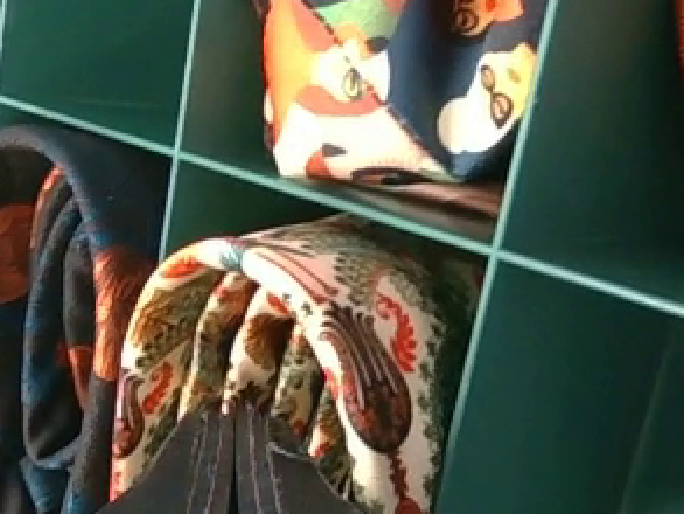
Question: Which sits further from the lens, the spot at <309, 174> or the spot at <36, 330>?
Answer: The spot at <36, 330>.

Question: Of the spot at <31, 183> and the spot at <433, 290>, is the latter farther from the camera? Return a boolean.
Answer: False

Question: Along the viewing direction, how far away is the spot at <19, 452>?
Answer: 19.3 centimetres.

Question: What's the depth of the spot at <535, 346> in this frame?
Answer: 12.4 centimetres.

Question: Find the depth of the spot at <391, 54>.
Answer: 12.1 centimetres.

Question: dist the spot at <309, 174> to the spot at <36, 330>?
Answer: 8.8 centimetres.

